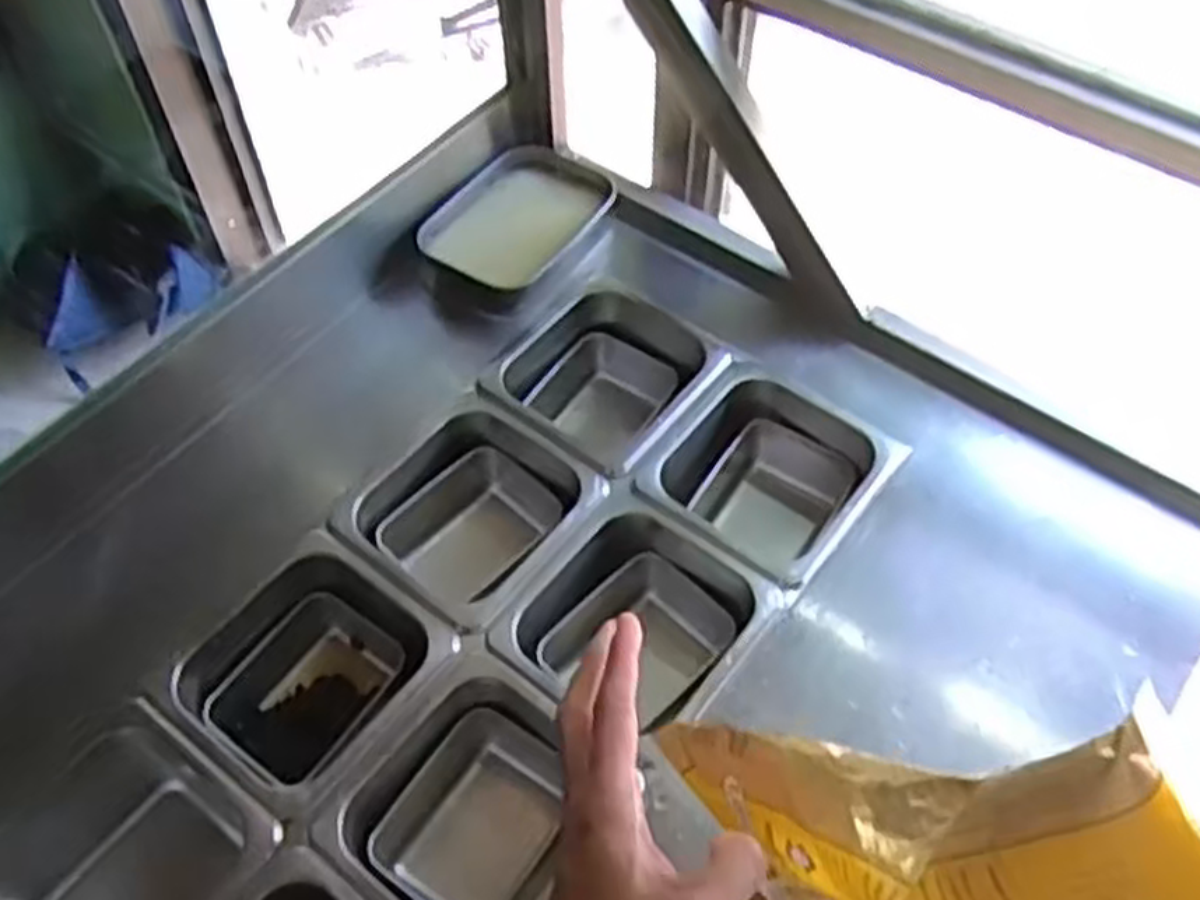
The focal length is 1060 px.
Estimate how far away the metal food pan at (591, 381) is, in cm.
96.9
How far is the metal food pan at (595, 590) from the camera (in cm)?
84.7
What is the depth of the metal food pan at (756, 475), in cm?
91.7
